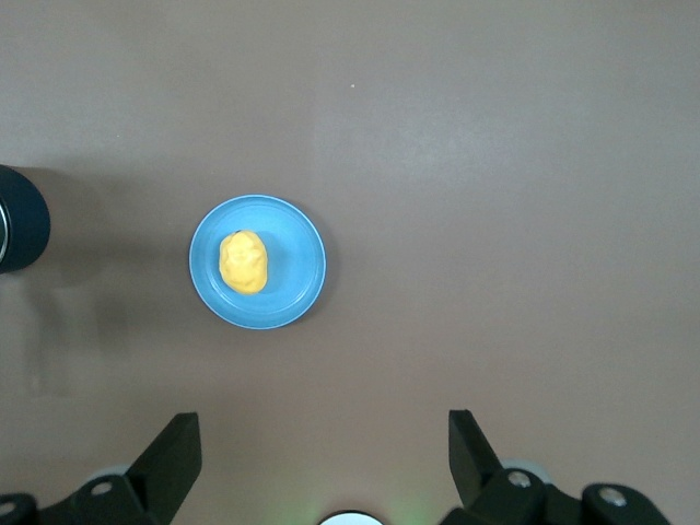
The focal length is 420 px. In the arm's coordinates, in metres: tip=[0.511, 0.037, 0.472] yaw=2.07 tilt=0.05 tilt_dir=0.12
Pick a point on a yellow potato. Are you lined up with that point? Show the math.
Yellow potato: at (242, 252)
Where the gripper would land: (348, 251)
Offset right in the image ≈ -0.143 m
Offset up in the image ≈ 0.009 m
Image right, in the arm's axes = (cos(yaw), sin(yaw)) = (cos(2.07), sin(2.07)) = (-0.479, 0.878)
Image up, in the arm's axes = (-sin(yaw), cos(yaw)) = (-0.878, -0.479)
Move = offset right × image right + offset up × image up = -0.143 × (-0.479, 0.878) + 0.009 × (-0.878, -0.479) = (0.061, -0.130) m
Goal = tip + move = (0.511, 0.037) + (0.061, -0.130) = (0.572, -0.093) m
Length of the move = √(0.061² + (-0.130)²) = 0.144 m
Lined up (within 0.02 m)? 0.144 ≥ 0.02, so no
